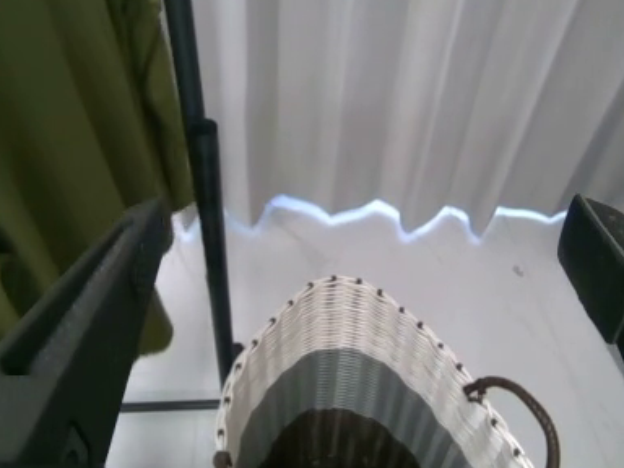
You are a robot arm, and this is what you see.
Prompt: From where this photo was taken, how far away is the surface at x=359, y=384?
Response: 87.2 centimeters

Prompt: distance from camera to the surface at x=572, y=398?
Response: 116.6 centimeters

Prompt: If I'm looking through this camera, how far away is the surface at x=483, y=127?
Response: 122.5 centimeters

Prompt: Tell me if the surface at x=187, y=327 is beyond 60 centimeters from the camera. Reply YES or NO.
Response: YES

